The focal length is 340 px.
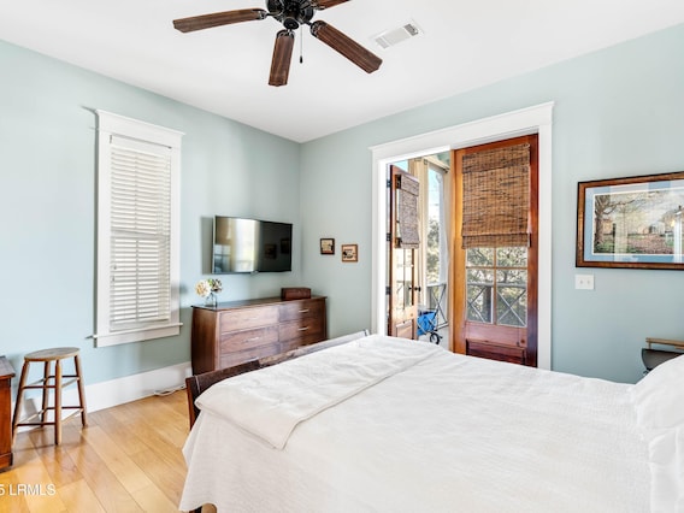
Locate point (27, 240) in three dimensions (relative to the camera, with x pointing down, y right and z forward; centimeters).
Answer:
(-12, -241, 265)

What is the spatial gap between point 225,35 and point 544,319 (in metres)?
3.24

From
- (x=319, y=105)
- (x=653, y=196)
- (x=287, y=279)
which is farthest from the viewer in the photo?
(x=287, y=279)

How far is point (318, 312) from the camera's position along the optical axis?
4.23 m

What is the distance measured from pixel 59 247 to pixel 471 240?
3.53 meters

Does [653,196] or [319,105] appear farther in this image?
[319,105]

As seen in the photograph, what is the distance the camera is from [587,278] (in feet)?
8.43

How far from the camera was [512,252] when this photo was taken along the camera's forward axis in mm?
3030

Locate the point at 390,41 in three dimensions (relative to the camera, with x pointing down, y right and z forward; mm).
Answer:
(-1549, 353, 2448)

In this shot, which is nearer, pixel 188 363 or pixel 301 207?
pixel 188 363

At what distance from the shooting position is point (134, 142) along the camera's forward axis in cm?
319

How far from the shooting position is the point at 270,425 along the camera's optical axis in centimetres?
133

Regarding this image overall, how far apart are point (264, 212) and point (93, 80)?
201 centimetres

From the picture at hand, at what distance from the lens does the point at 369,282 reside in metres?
3.95

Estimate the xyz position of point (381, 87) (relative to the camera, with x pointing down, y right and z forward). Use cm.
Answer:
(-156, 36, 314)

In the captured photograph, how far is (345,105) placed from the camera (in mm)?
3531

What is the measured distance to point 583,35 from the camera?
2.37 metres

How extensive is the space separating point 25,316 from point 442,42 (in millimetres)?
3743

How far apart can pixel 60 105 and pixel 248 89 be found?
1.51 m

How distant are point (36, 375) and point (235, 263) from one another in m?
1.84

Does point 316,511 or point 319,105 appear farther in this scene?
point 319,105

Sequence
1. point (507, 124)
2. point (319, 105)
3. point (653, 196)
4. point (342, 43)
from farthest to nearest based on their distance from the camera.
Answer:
1. point (319, 105)
2. point (507, 124)
3. point (653, 196)
4. point (342, 43)

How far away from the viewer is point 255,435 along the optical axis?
4.48 feet
